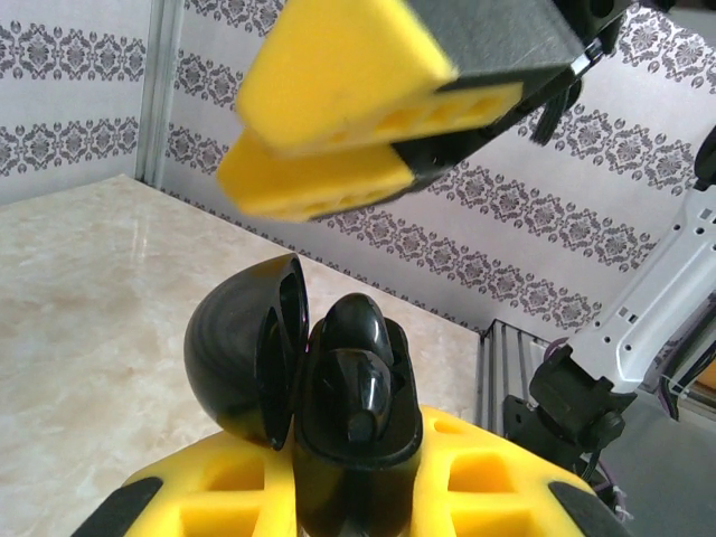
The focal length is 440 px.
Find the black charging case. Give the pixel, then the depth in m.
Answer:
(347, 414), 0.063 m

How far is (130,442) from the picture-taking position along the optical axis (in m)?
0.38

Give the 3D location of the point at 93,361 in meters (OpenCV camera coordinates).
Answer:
(-0.257, 0.090, 0.436)

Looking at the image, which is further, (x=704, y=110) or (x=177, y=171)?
(x=177, y=171)

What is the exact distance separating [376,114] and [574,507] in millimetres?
72

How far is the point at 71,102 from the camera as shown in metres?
0.67

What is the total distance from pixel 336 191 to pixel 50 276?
52.6cm

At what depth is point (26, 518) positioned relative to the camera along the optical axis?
0.999 feet

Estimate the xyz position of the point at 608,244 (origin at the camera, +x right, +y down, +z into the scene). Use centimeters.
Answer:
(40.8, -4.4, 69.1)

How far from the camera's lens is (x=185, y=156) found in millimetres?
853

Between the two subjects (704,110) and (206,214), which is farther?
(206,214)

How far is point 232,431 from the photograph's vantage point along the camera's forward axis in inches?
2.52

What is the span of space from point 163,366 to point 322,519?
1.451 ft

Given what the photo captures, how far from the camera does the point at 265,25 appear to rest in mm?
718

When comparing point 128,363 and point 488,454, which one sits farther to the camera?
point 128,363

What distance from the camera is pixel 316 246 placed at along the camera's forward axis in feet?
2.77

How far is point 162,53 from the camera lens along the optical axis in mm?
769
